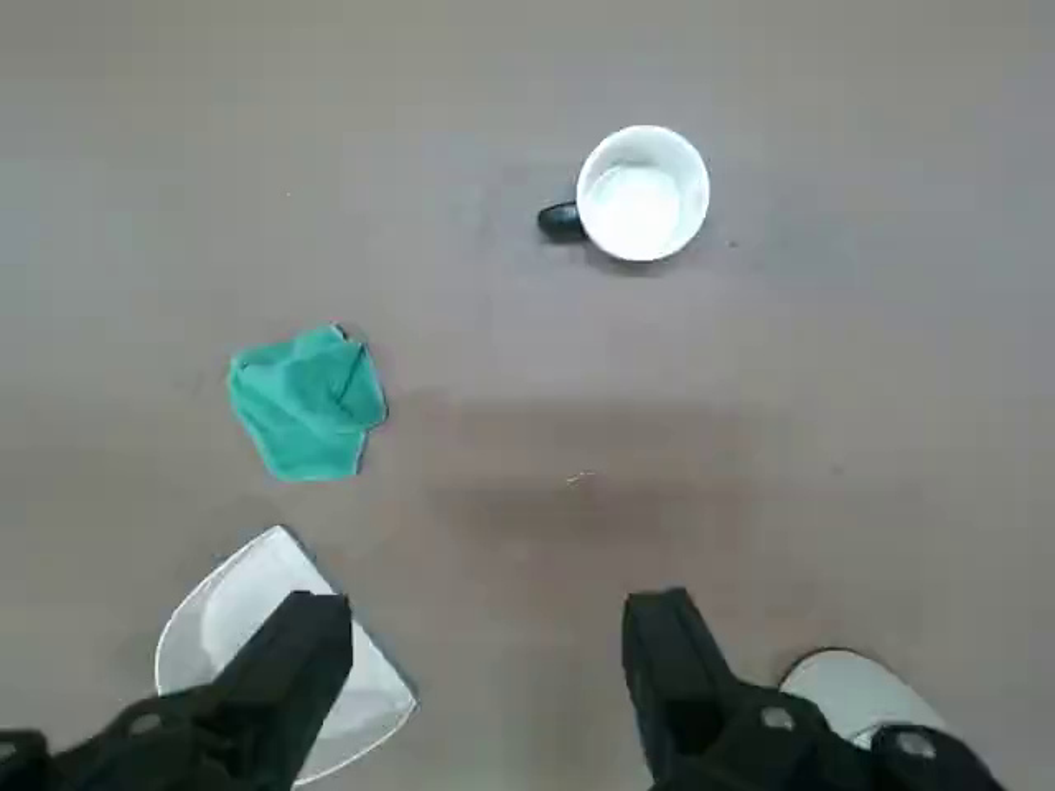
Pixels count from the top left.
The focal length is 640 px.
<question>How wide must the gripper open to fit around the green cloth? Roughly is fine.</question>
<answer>0.13 metres.</answer>
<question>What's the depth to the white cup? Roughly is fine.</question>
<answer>0.53 metres.</answer>
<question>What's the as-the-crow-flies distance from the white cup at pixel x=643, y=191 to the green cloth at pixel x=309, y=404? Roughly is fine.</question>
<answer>0.33 metres.</answer>
